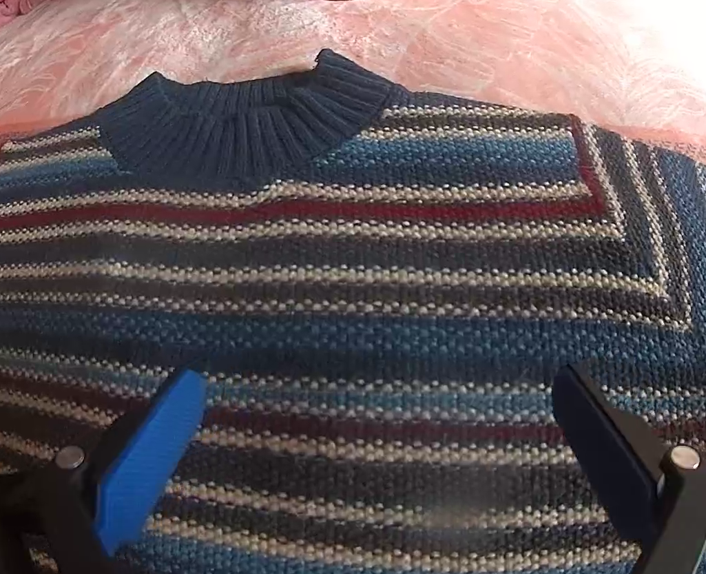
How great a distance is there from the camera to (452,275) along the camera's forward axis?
0.180 metres

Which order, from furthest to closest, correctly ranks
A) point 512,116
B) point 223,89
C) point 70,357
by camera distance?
point 223,89 > point 512,116 > point 70,357

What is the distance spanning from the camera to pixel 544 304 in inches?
6.63

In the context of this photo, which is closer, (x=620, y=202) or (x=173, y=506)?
(x=173, y=506)

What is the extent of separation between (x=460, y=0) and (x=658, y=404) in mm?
341

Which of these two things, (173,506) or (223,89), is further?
(223,89)

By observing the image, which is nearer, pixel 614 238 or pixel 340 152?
pixel 614 238

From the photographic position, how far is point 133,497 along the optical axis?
75 millimetres

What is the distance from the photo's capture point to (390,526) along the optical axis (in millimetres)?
140

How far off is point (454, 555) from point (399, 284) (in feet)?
0.375

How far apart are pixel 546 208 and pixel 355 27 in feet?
0.689

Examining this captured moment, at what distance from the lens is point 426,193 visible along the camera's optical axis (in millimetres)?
199

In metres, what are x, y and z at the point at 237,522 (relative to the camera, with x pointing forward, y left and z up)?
(0.143, 0.046, -0.092)

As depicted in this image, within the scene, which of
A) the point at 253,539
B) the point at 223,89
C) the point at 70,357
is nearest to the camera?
the point at 253,539

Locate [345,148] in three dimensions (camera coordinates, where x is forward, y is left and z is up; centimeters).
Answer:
(21.4, 0.4, 7.2)

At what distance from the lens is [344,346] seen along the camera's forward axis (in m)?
0.170

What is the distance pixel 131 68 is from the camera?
27.9 centimetres

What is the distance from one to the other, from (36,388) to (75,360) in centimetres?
3.1

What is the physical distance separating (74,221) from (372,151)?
0.575ft

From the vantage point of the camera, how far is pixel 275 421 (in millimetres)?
160

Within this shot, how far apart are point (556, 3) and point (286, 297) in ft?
1.180

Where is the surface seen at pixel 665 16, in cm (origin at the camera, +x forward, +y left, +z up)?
(29.6, -34.1, 29.1)

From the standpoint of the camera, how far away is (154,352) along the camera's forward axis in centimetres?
17.4
